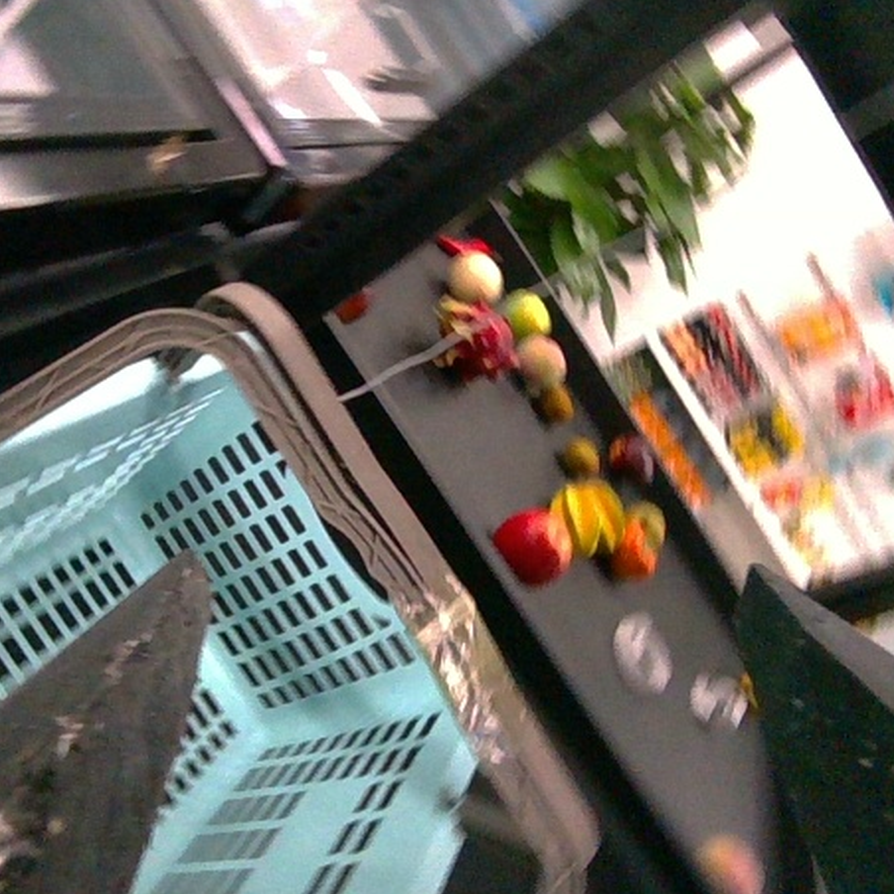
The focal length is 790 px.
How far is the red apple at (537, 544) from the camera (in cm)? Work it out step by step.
Real span: about 9.3 cm
Endpoints: (517, 514), (559, 577)
Span in pixels = sqrt((559 - 517)^2 + (577 - 514)^2) = 76 px
Distance = focal length * real span / span in pixels = 790 * 9.3 / 76 = 96.7 cm
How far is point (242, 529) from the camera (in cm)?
54.7
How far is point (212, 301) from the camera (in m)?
0.295
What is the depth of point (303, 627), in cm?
55.3
